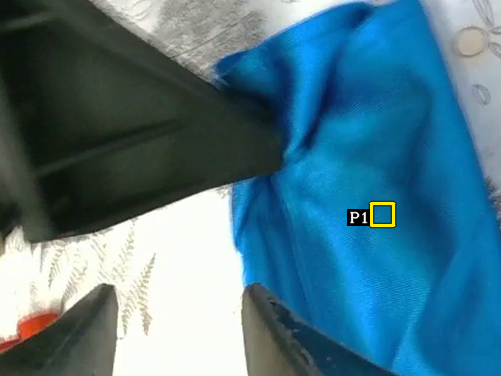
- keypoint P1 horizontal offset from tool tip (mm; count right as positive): +60
